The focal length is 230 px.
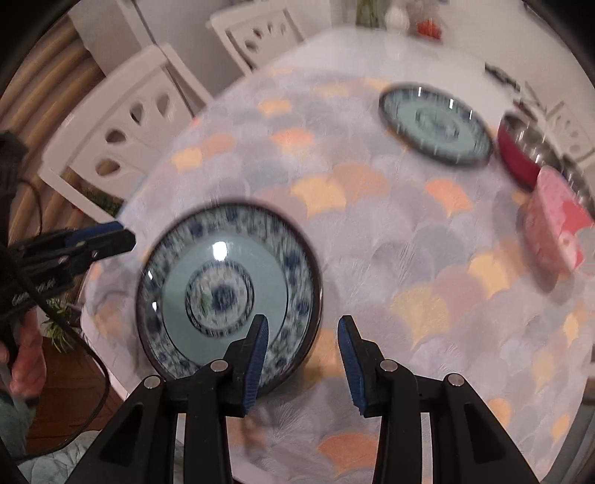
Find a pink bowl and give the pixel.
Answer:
(558, 223)

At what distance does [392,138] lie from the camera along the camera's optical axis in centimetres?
23.1

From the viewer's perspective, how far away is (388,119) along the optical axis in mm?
227

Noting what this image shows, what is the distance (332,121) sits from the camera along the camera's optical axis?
0.250 m

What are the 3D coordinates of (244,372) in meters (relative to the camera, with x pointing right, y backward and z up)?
(-0.020, -0.074, -0.039)

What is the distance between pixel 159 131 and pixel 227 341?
1.427 feet

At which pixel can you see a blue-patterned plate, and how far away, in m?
[227, 238], 0.197 m

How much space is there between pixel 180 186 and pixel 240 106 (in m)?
0.165

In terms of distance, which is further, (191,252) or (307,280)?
(191,252)

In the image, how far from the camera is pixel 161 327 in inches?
6.89

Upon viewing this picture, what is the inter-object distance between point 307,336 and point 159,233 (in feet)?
0.651

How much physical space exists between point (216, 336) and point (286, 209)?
13.0 cm

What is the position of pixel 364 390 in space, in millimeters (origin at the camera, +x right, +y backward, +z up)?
(22, -65, -42)

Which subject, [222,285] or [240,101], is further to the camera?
[240,101]

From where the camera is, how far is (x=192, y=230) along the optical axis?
0.199 meters

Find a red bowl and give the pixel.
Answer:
(521, 156)

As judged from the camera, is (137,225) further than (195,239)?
Yes

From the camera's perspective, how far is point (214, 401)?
0.188 ft

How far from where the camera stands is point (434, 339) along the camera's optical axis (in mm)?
157

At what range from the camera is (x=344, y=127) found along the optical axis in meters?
0.244
